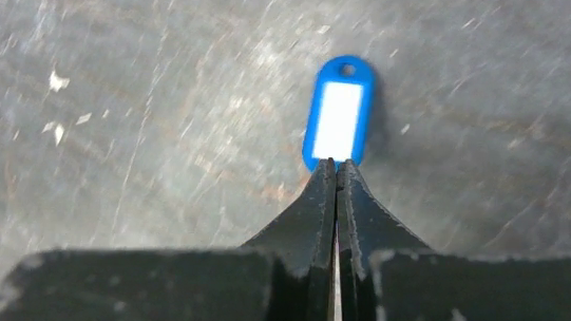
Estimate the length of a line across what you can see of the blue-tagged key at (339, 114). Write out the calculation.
True span ≈ 2.3 cm
Edges: (310, 109), (369, 120)
Span in the image = √((369 - 310)² + (120 - 109)²) = 60 px
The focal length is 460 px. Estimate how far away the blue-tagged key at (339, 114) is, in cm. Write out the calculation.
Distance = focal length · true span / span in the image = 460 · 2.3 / 60 = 17.6 cm
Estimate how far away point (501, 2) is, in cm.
16.2
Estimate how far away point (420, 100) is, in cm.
17.3
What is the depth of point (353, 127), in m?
0.171
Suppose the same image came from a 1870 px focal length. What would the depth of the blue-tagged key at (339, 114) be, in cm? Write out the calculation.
Distance = focal length · true span / span in the image = 1870 · 2.3 / 60 = 71.7 cm
